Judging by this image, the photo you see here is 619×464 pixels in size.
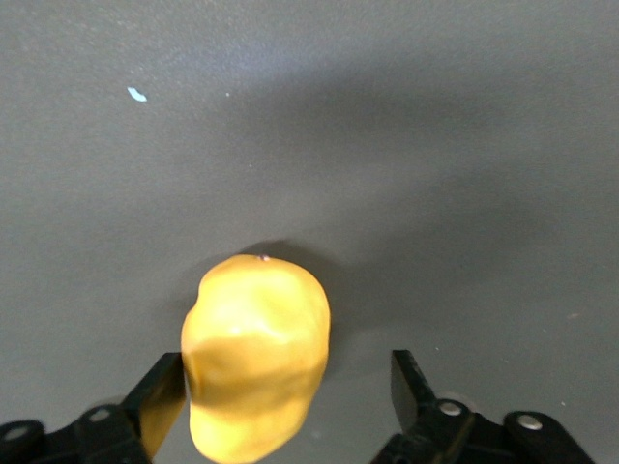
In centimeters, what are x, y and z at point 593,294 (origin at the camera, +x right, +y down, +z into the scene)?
(13.8, 2.9, 18.3)

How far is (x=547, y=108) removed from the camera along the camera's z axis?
0.146 meters

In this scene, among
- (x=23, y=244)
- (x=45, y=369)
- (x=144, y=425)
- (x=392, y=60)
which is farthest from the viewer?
(x=45, y=369)

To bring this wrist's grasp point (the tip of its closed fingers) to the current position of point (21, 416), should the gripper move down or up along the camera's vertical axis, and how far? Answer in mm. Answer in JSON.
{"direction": "down", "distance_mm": 35}

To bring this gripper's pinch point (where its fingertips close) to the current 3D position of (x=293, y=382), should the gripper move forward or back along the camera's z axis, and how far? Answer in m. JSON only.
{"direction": "back", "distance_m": 0.023}

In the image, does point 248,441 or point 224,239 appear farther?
point 224,239

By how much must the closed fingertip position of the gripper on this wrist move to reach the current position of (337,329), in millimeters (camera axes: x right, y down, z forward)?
(22, -16, 21)

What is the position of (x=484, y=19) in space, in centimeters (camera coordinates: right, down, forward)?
(6.1, -7.7, 13.3)

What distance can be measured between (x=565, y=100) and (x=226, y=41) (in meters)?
0.131

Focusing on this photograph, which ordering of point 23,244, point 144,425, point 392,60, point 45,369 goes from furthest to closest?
point 45,369, point 23,244, point 392,60, point 144,425

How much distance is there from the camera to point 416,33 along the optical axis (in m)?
0.134

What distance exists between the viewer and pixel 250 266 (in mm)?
147

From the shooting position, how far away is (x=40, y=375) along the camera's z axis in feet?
0.623

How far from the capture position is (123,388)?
0.196 metres

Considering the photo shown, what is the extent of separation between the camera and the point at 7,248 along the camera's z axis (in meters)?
0.161

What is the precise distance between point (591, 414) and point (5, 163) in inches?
12.64

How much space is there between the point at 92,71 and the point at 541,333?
0.765 ft

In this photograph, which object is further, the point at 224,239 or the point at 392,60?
the point at 224,239

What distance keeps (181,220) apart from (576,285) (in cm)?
18.8

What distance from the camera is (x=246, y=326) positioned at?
0.135 m

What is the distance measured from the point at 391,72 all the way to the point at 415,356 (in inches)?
5.41

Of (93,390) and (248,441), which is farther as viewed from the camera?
(93,390)

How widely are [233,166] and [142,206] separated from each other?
42 mm

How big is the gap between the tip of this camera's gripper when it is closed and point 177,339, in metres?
0.061

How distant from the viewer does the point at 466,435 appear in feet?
0.318

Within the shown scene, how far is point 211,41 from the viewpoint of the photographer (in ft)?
0.433

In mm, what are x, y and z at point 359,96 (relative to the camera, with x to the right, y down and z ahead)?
(18, -53, 142)
